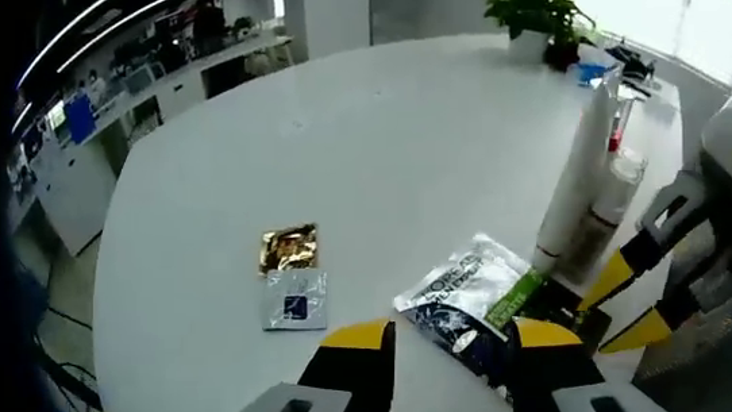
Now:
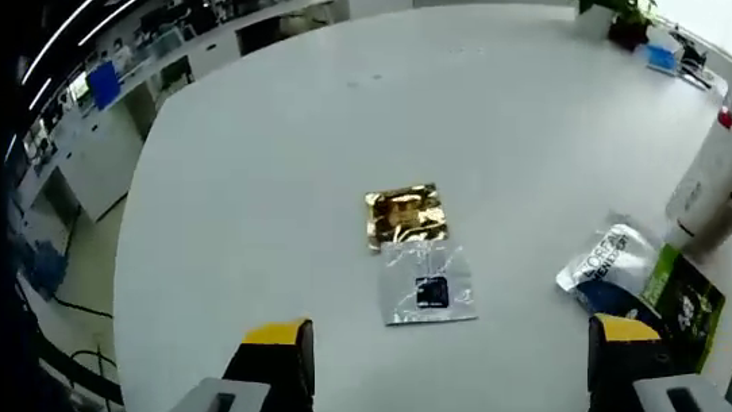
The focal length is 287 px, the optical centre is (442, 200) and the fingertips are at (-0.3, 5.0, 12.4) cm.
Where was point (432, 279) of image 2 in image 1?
[296, 297]
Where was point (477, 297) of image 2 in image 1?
[328, 313]
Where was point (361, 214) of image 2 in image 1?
[258, 249]
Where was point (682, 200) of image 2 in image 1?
[542, 222]
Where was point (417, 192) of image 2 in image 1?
[300, 231]
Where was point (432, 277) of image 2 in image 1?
[296, 296]
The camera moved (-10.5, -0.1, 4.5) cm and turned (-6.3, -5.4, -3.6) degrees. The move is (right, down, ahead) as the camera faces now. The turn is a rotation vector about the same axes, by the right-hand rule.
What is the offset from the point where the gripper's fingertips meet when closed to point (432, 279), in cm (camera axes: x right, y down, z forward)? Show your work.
Match in image 1: (296, 297)
Lens distortion: too large to triangulate
Estimated depth ≈ 19.4 cm
Right of the camera ≈ -0.7 cm
Down from the camera ≈ 5.5 cm
Offset = (right, down, depth) - fingertips = (-0.7, 5.5, 19.4) - (-0.3, 5.0, 12.4) = (-0.4, 0.5, 7.0) cm
Is that point where the fingertips would close? no
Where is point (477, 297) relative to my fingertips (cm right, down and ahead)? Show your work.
Match in image 1: (328, 313)
Lens distortion: too large to triangulate
Estimated depth ≈ 18.5 cm
Right of the camera ≈ 2.3 cm
Down from the camera ≈ 6.6 cm
Offset = (right, down, depth) - fingertips = (2.3, 6.6, 18.5) - (-0.3, 5.0, 12.4) = (2.6, 1.6, 6.1) cm
Is that point where the fingertips would close? no
